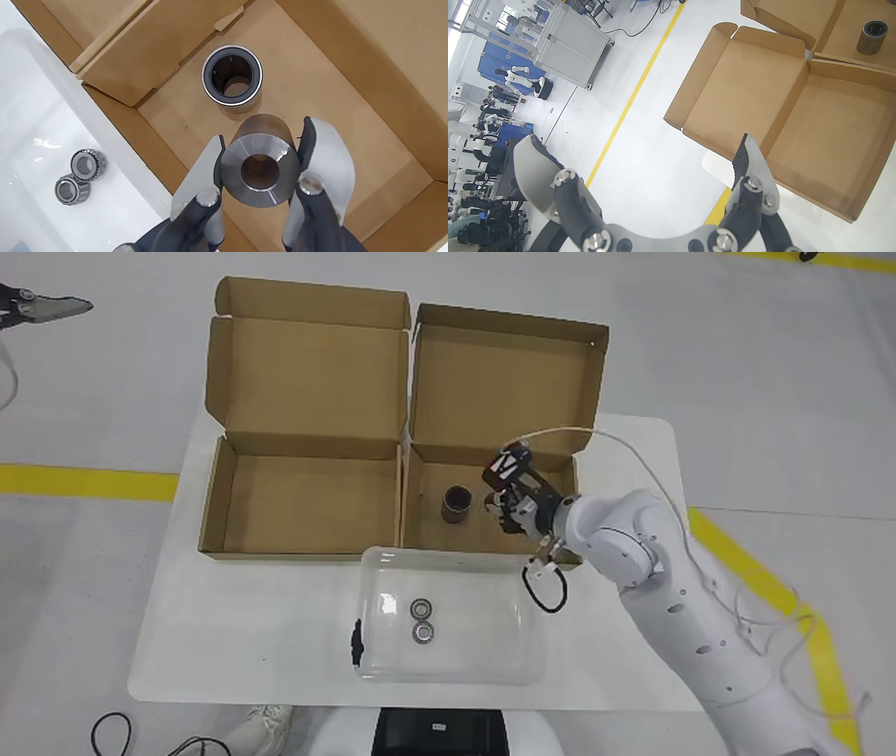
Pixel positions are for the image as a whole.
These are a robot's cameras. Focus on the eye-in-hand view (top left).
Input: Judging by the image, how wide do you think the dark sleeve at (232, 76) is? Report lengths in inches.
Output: 2.0 inches
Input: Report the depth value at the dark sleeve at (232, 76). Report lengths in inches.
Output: 9.0 inches
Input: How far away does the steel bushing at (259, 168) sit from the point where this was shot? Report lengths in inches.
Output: 4.5 inches
